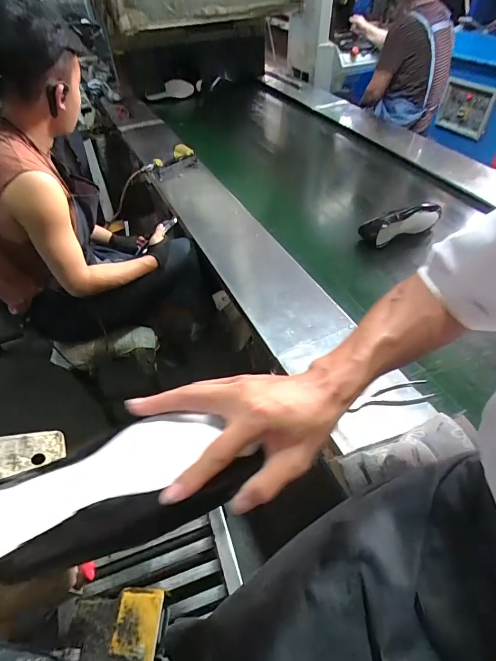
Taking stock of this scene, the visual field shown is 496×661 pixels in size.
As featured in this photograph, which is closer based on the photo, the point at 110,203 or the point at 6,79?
the point at 6,79

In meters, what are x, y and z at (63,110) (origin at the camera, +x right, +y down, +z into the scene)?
(-0.423, -0.505, 0.832)

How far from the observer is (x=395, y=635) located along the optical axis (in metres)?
0.41

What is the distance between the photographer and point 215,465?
277mm

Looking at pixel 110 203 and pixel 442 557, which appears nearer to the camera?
pixel 442 557

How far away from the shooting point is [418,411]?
0.76 metres

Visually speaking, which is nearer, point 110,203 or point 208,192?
point 208,192

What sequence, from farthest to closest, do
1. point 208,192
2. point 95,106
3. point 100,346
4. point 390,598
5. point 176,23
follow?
point 95,106 → point 176,23 → point 208,192 → point 100,346 → point 390,598

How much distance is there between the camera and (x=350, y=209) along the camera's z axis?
1.82 metres

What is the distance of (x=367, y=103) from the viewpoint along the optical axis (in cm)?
213.9

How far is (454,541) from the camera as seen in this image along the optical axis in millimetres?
440

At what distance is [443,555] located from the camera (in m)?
0.44

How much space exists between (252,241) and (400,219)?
0.47m

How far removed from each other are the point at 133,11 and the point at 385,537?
2.17 m

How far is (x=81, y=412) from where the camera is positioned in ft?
7.35

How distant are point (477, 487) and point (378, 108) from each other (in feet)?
7.20

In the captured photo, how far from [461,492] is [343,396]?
27.4cm

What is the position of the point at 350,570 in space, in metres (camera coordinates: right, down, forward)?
(0.128, 0.300, 0.452)

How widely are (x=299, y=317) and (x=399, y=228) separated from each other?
1.658 ft

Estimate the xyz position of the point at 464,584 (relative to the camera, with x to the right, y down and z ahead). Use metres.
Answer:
(0.251, 0.294, 0.420)

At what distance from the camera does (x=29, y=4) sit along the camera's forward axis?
0.70 meters

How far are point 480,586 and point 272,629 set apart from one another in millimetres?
247

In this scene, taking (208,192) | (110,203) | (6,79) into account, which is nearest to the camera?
(6,79)
